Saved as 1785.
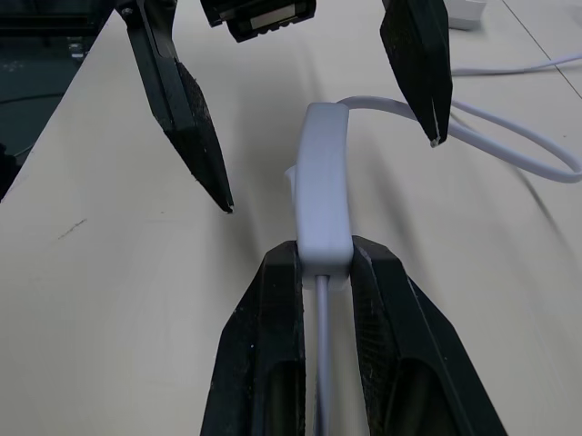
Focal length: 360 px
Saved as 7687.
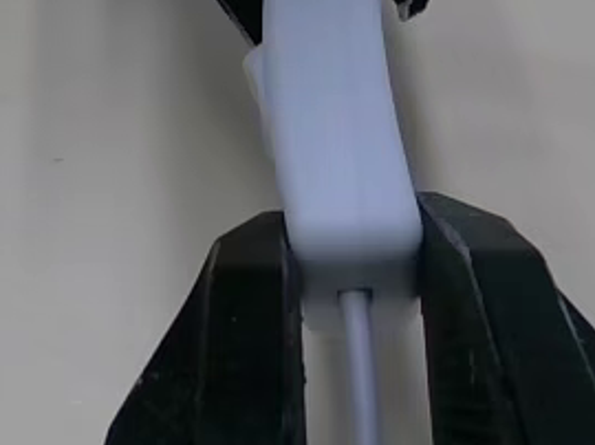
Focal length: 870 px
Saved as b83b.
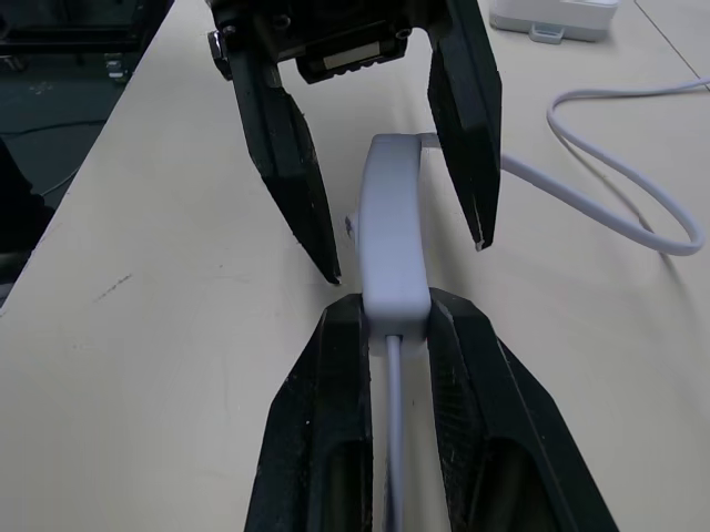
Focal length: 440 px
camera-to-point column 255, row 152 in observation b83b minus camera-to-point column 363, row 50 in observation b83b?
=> Roughly -1.2 inches
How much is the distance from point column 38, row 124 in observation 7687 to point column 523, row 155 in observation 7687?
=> Roughly 4.3 inches
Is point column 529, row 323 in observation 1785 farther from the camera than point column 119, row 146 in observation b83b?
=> Nope
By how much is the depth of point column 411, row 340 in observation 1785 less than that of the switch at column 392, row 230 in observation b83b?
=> 1.5 inches
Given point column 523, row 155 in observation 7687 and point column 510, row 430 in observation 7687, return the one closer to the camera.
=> Point column 510, row 430 in observation 7687
